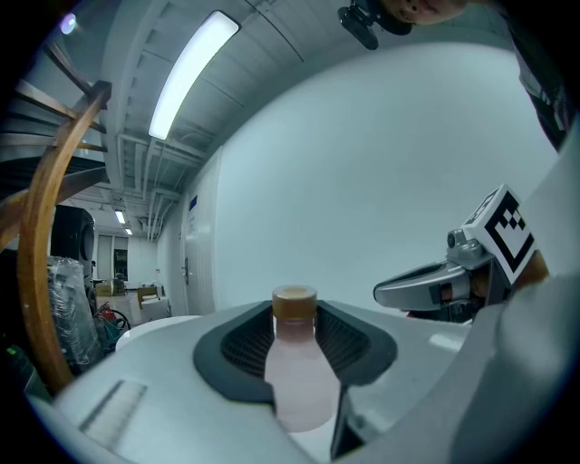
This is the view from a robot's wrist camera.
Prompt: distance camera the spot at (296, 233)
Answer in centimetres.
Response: 51.1 centimetres

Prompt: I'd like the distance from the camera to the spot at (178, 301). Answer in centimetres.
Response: 159.9 centimetres

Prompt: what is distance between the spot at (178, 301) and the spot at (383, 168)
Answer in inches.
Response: 104.8 inches

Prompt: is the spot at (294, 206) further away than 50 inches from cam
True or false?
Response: False

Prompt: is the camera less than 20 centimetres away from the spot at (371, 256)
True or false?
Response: False

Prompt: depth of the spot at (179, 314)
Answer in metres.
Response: 1.567 metres

